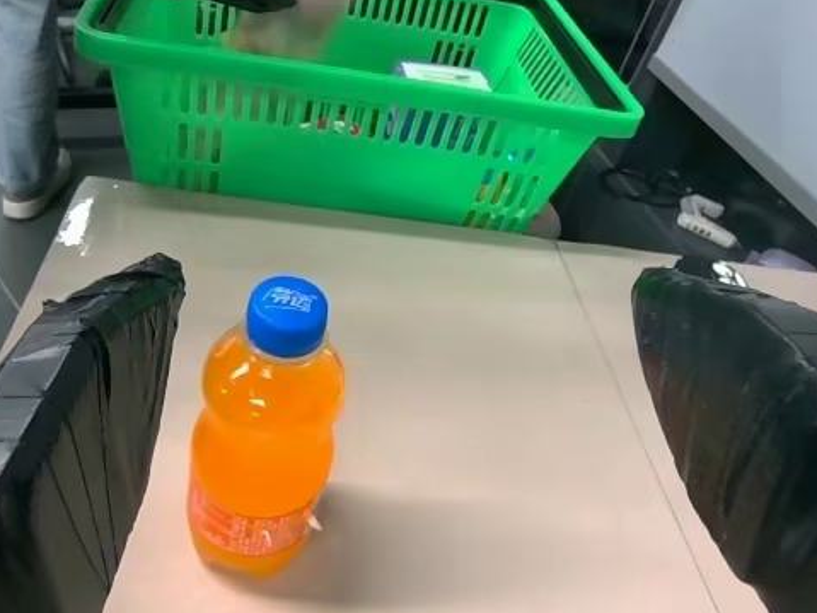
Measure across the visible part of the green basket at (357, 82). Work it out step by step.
True span ≈ 40.0 cm
Opposite edges: (78, 46), (639, 119)
Span in the image = sqrt((639 - 78)^2 + (119 - 46)^2) = 566 px
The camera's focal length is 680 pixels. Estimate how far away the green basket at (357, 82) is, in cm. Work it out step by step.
Depth = focal length * true span / span in the image = 680 * 40.0 / 566 = 48.1 cm
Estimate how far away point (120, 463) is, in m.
0.078
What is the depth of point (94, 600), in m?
0.071
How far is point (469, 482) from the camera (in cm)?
36.8
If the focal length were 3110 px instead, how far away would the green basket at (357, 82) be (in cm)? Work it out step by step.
Depth = focal length * true span / span in the image = 3110 * 40.0 / 566 = 219.8 cm
